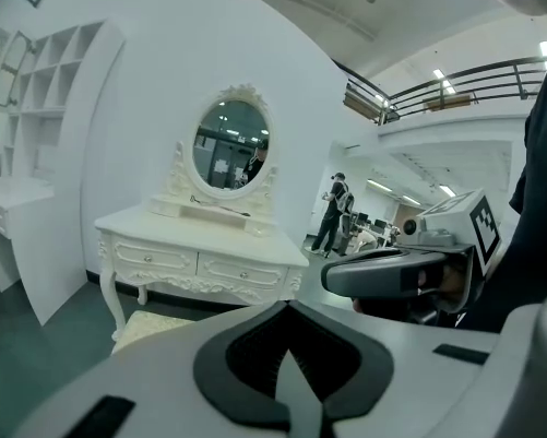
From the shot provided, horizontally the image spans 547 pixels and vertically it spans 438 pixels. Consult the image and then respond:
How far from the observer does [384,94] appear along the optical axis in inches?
95.97

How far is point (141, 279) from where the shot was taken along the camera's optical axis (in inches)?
19.07

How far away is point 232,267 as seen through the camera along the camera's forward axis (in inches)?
25.20

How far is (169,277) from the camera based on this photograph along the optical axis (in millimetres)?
520

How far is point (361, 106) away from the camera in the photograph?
2.68 m

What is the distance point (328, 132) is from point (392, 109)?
10.033 feet

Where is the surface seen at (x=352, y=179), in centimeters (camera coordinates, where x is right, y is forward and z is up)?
(189.2, 369.9, 96.8)

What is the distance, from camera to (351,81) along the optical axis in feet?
8.15

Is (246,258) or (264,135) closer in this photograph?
(246,258)

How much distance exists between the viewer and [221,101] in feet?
2.53

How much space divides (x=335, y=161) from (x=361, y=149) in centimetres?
65.8

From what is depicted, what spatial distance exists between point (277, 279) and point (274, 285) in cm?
3.1

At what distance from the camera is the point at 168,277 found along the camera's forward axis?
0.52 meters

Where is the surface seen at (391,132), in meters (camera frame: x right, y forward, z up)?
(2.040, 2.321, 1.541)

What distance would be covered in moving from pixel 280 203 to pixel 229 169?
0.34m

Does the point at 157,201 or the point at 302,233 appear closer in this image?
the point at 157,201

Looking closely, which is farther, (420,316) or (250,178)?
(250,178)
